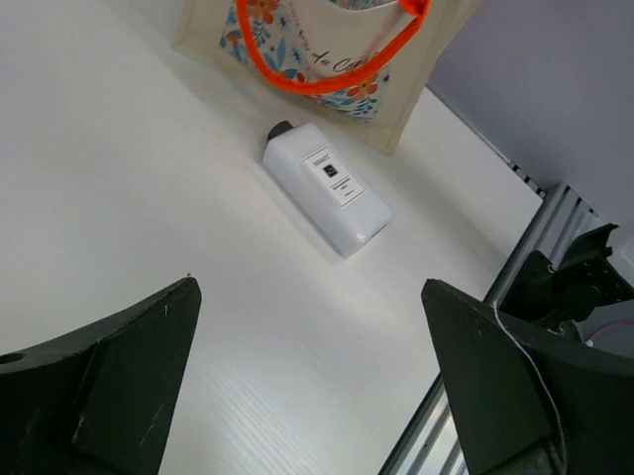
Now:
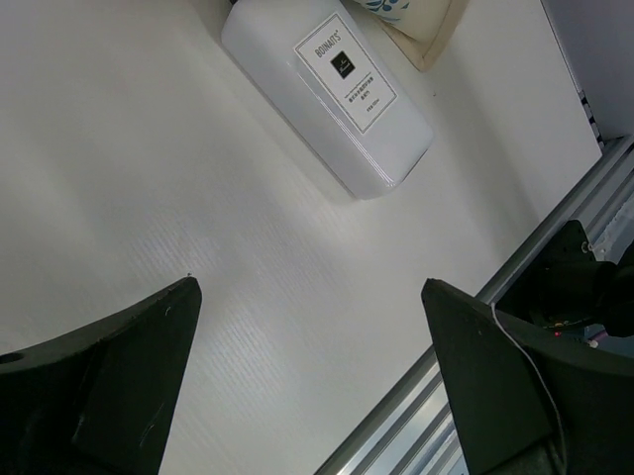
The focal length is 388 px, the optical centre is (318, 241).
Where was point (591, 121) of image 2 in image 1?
[527, 180]
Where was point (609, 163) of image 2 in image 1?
[552, 204]
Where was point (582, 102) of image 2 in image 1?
[514, 169]
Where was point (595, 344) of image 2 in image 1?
[591, 344]
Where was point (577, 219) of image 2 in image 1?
[537, 249]
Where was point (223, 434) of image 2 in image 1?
[306, 440]
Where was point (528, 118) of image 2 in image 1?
[472, 189]
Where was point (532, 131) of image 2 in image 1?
[478, 197]
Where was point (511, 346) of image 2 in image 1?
on the gripper
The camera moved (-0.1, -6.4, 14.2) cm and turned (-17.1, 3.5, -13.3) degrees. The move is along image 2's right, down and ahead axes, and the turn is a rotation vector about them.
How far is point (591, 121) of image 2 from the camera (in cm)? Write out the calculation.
Same point in image 1: (527, 180)
Lens distortion: small
Without the rotation = (527, 180) rotated by (17.1, -3.5, 13.3) degrees = (534, 109)
Disparity in x = 534 - 591 = -57 px
Pixels from centre = 534 - 318 = 216 px
Depth = (focal length * move right - pixels from centre * move ahead) / disparity = (388 * (-0.1) - 216 * 14.2) / (-57) = (-38.8 - 3067.2) / (-57) = -3106 / (-57) = 54.5 cm
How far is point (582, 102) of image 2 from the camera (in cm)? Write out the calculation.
Same point in image 1: (514, 169)
Lens distortion: small
Without the rotation = (514, 169) rotated by (17.1, -3.5, 13.3) degrees = (526, 93)
Disparity in x = 526 - 582 = -56 px
Pixels from centre = 526 - 318 = 208 px
Depth = (focal length * move right - pixels from centre * move ahead) / disparity = (388 * (-0.1) - 208 * 14.2) / (-56) = (-38.8 - 2953.6) / (-56) = -2992.4 / (-56) = 53.4 cm
